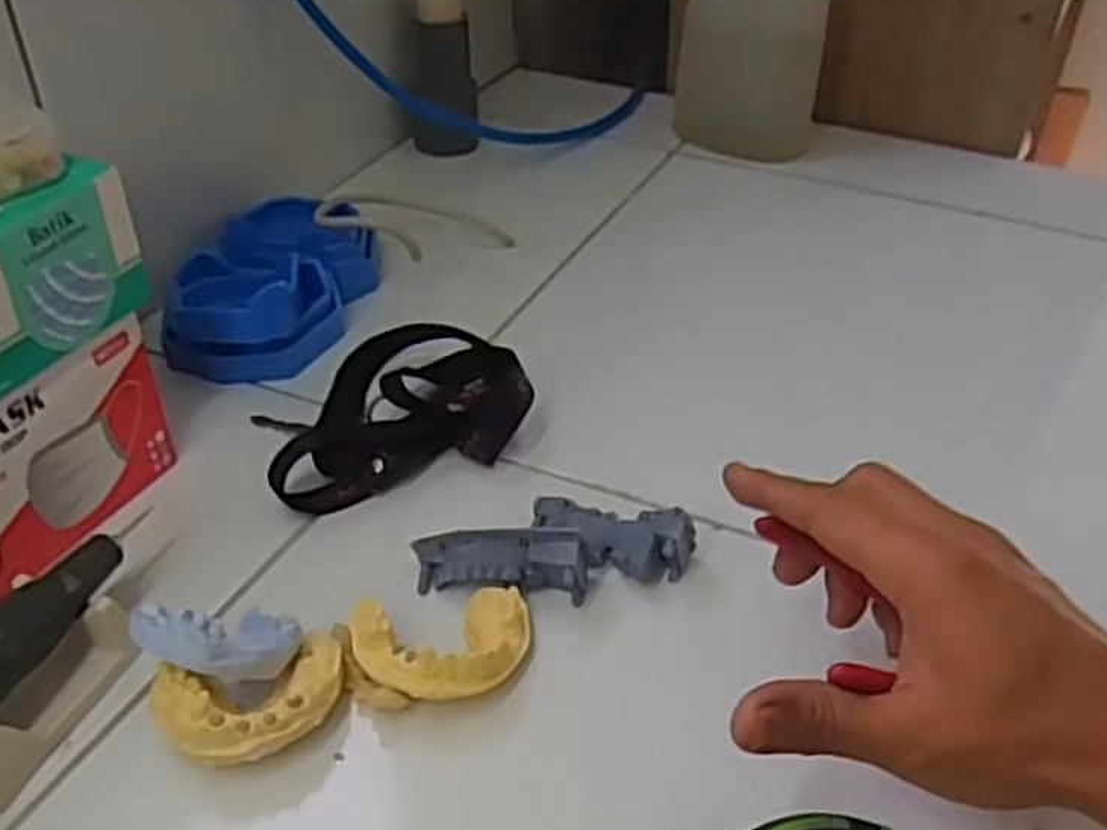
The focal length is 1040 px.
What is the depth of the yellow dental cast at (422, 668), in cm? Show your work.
Edges: (345, 657), (533, 639)
Physical size ≈ 7.6 cm
Apparent size = √((533 − 345)² + (657 − 639)²) = 189 px
Depth = focal length × physical size / apparent size = 1040 × 7.6 / 189 = 41.8 cm
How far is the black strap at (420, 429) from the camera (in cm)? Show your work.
Edges: (267, 473), (534, 392)
Physical size ≈ 14.5 cm
Apparent size = √((534 − 267)² + (473 − 392)²) = 279 px
Depth = focal length × physical size / apparent size = 1040 × 14.5 / 279 = 54.1 cm
